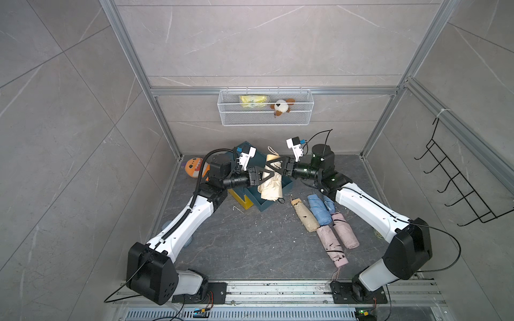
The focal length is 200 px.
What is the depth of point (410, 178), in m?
0.901
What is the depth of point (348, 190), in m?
0.554
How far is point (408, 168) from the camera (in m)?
0.928
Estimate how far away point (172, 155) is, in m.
1.232
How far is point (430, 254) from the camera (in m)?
0.465
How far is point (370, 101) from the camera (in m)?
1.001
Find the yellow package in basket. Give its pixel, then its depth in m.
(246, 100), 0.854 m
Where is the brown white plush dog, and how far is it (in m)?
(281, 106), 0.871 m
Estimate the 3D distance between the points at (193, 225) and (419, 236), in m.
0.536
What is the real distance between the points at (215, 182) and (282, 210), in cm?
48.6
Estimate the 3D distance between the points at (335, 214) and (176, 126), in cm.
97.9
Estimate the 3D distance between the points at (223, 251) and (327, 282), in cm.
44.8
